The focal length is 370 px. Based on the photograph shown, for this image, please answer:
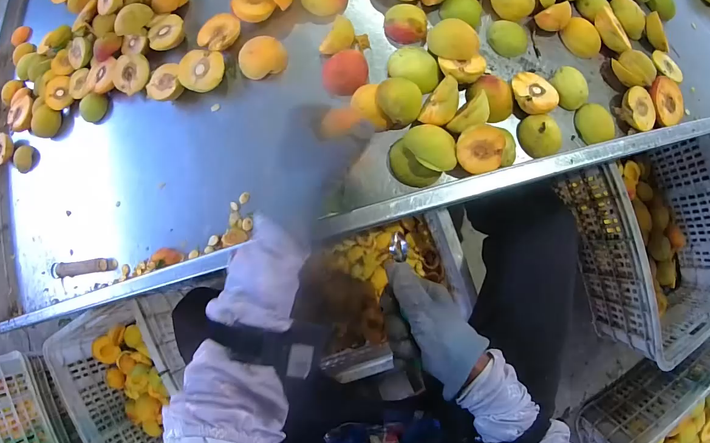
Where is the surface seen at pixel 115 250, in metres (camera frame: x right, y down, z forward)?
(-0.347, 0.037, 0.462)

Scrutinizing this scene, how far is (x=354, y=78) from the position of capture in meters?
0.420

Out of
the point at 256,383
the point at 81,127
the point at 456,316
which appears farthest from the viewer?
the point at 81,127

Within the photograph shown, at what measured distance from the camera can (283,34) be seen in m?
0.462

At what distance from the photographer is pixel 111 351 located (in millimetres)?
746

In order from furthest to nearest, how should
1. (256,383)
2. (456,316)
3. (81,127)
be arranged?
(81,127) → (456,316) → (256,383)

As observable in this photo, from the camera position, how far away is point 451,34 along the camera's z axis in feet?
1.289

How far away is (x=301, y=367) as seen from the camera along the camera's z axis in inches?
12.26

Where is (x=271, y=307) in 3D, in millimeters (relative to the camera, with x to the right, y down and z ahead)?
(-71, 73, 308)

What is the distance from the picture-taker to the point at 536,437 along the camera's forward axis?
0.280 metres

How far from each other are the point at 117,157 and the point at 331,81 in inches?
13.65

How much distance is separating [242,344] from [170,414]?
3.55 inches

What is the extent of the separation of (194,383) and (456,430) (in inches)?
11.88

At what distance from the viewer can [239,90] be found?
18.19 inches

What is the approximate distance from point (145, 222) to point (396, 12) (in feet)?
1.440

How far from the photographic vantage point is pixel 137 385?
2.378ft

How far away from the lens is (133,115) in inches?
18.81

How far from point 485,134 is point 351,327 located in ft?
1.391

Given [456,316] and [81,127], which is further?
[81,127]

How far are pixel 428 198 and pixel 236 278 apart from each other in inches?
8.01

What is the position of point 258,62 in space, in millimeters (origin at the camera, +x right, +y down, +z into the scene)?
(-116, -202, 428)

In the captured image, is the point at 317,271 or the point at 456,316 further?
the point at 317,271
